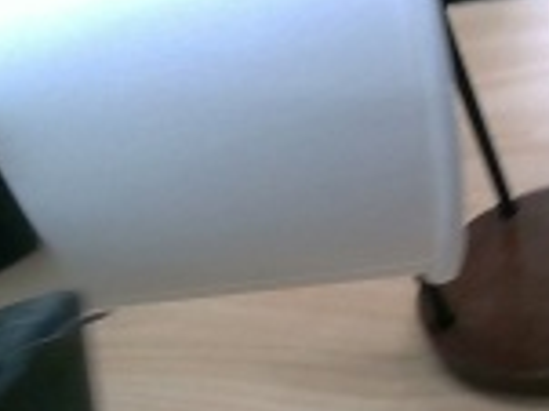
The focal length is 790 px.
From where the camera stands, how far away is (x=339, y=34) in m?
0.109

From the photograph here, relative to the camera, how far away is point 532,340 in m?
0.248

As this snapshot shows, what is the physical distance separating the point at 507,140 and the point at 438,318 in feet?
0.482

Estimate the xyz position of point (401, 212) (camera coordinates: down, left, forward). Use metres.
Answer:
(0.001, -0.019, 0.117)

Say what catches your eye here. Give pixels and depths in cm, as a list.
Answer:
- held cup (129, 96): 11.3 cm

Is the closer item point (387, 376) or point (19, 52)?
point (19, 52)

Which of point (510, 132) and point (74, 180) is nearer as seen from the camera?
point (74, 180)

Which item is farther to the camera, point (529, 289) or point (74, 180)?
point (529, 289)

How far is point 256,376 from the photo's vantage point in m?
0.316

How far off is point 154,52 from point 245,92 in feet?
0.043

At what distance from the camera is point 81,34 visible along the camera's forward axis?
0.115 metres

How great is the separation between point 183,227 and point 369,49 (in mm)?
37

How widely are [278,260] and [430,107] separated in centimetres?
3.4

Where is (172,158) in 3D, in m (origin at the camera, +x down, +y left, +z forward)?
(-0.006, 0.013, 0.114)

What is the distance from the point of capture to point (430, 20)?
4.26 inches

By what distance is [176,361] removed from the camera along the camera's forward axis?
349mm

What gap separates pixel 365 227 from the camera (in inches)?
4.69

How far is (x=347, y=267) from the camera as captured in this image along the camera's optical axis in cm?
12.6
